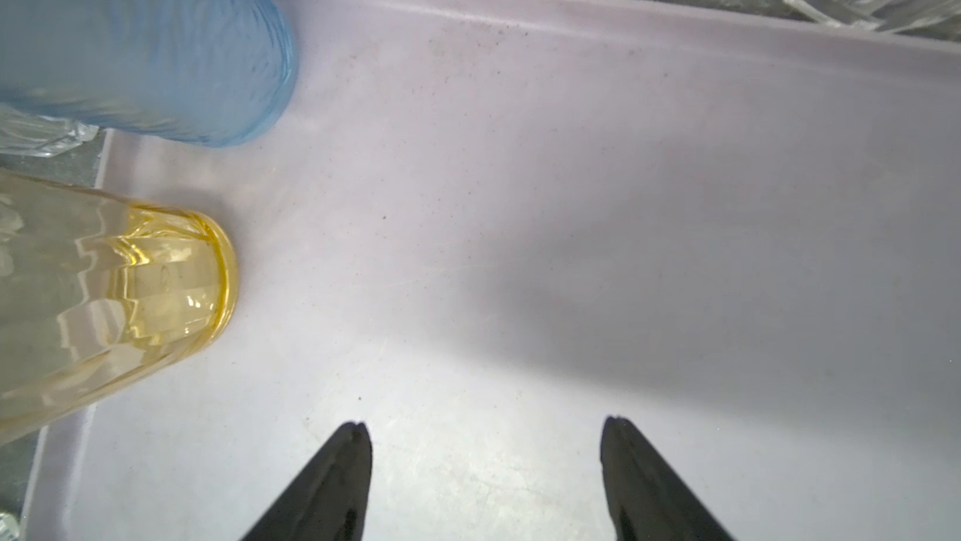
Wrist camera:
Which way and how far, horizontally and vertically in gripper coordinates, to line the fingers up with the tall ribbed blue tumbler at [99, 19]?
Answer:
Aligning the claw with the tall ribbed blue tumbler at [99, 19] in the end effector's frame takes 0.094 m left and 0.085 m up.
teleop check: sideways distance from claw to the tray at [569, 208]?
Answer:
0.030 m right to line up with the tray at [569, 208].
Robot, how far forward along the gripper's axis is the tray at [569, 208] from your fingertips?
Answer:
0.070 m.
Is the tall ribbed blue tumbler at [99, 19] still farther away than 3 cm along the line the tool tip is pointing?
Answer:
yes
